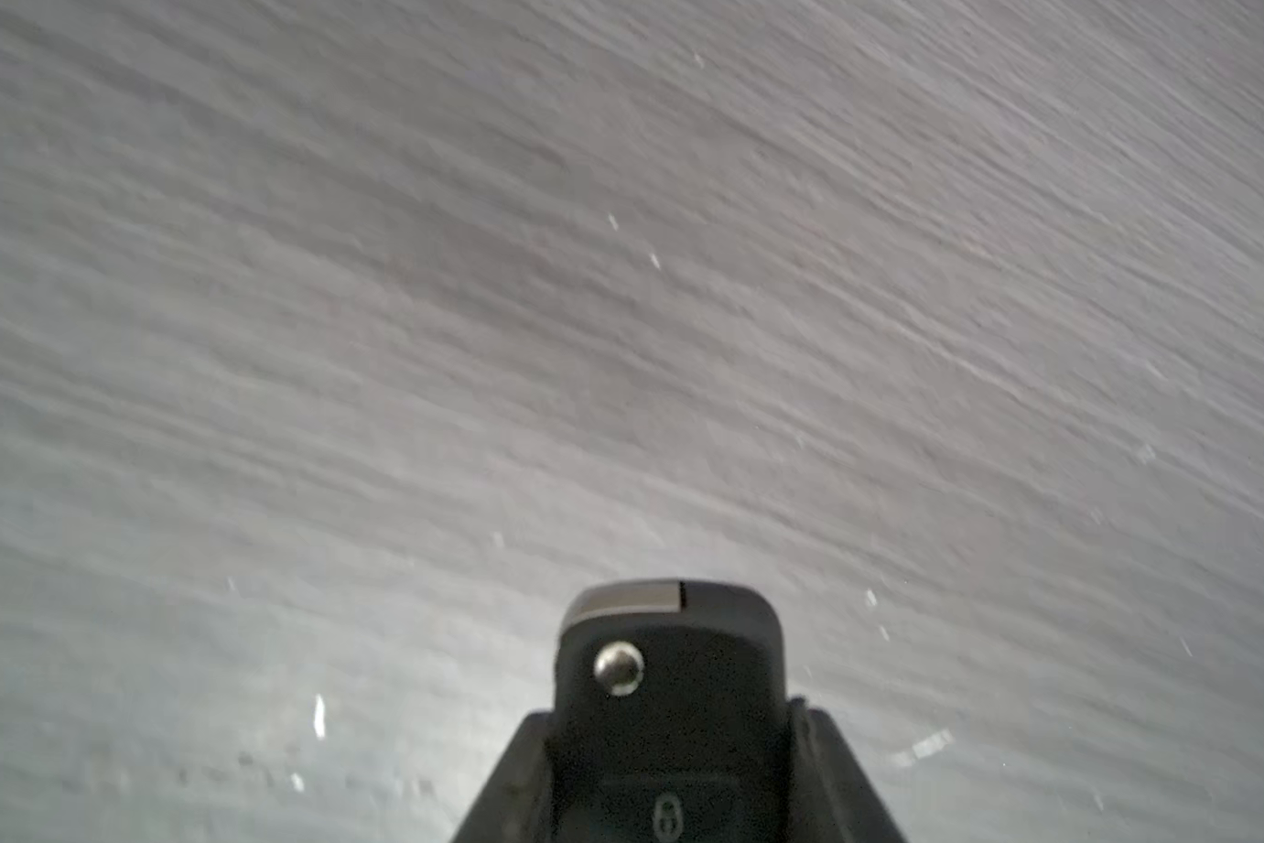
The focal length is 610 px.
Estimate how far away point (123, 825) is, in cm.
15.3
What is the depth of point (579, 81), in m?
0.157
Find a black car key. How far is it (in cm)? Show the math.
Position in the image: (667, 634)
Edges: (555, 775), (787, 775)
Size in pixels = 787 - 555 = 232 px
Real size ≈ 3.1 cm
Depth = focal length · real size / size in pixels = 610 · 3.1 / 232 = 8.2 cm
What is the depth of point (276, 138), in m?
0.143
